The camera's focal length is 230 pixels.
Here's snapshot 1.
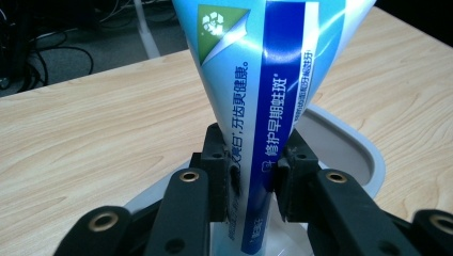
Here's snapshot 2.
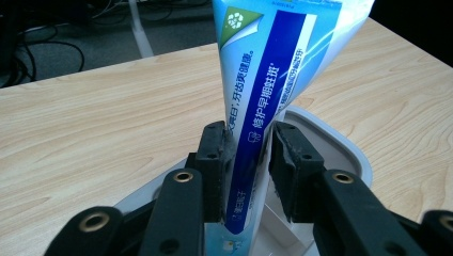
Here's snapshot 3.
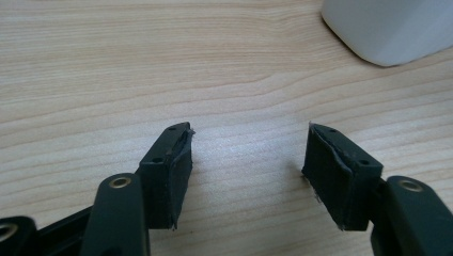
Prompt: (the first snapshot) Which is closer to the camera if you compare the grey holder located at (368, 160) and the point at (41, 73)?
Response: Going with the grey holder located at (368, 160).

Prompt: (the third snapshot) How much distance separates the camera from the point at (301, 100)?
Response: Estimated at 130 millimetres.

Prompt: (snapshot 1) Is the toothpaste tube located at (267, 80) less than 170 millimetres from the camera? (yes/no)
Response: yes

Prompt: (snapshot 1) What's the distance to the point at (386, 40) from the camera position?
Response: Around 413 millimetres.

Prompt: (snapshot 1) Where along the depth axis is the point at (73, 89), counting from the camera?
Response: Close to 308 millimetres.

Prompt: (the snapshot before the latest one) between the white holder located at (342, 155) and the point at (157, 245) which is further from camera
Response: That's the white holder located at (342, 155).

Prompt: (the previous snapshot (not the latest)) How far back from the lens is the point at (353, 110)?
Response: The point at (353, 110) sits about 321 millimetres away.

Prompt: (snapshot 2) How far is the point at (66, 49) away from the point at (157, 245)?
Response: It's about 1626 millimetres.

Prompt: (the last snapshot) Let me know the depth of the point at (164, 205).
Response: Somewhere near 71 millimetres.

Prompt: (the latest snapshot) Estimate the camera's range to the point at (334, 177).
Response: It's about 75 millimetres away.

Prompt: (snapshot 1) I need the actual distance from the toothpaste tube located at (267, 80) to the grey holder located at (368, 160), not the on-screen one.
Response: Roughly 98 millimetres in a straight line.

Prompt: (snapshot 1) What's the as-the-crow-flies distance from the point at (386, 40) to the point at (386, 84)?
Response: About 126 millimetres apart.

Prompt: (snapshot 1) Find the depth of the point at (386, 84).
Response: I'd estimate 342 millimetres.

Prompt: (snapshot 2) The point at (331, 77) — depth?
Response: 361 millimetres.

